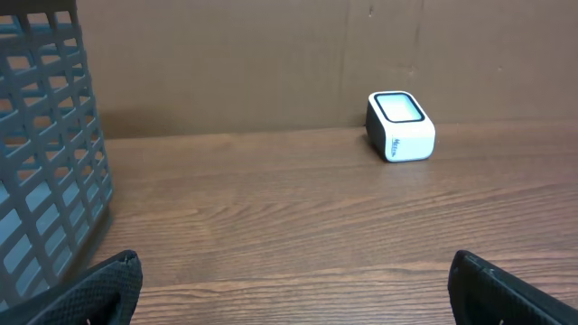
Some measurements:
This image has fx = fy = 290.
Input: How far forward must the end effector still travel before its fingertips come level with the scanner at [400, 125] (centimeters)?
Output: 39.7
Input: Is the scanner at [400, 125] on the gripper's right or left side?
Output: right
